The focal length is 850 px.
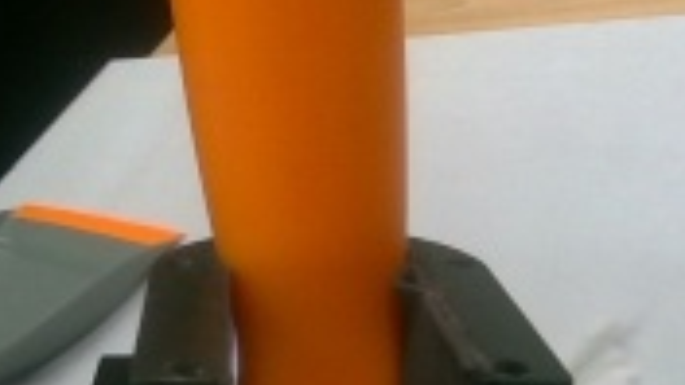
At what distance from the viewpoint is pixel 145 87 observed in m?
0.604

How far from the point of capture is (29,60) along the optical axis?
102.9cm

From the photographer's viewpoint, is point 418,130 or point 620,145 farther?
point 418,130

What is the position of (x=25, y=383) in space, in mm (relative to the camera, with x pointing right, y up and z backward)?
(-162, -97, -409)

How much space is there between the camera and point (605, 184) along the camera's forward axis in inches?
13.27

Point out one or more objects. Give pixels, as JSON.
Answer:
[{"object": "orange handle", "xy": [289, 91]}]

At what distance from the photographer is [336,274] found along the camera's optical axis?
0.090 metres

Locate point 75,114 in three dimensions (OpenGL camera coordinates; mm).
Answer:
(-201, 59, -625)

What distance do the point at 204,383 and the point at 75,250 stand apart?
42.7 centimetres

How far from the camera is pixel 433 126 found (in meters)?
0.414

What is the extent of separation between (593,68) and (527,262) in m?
0.113

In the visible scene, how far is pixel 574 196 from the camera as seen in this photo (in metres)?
0.339

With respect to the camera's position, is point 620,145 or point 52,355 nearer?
point 620,145

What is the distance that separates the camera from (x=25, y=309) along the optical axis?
461 millimetres

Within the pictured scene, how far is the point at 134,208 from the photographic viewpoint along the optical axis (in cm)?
48.7

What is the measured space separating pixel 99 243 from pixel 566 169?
25.5 cm
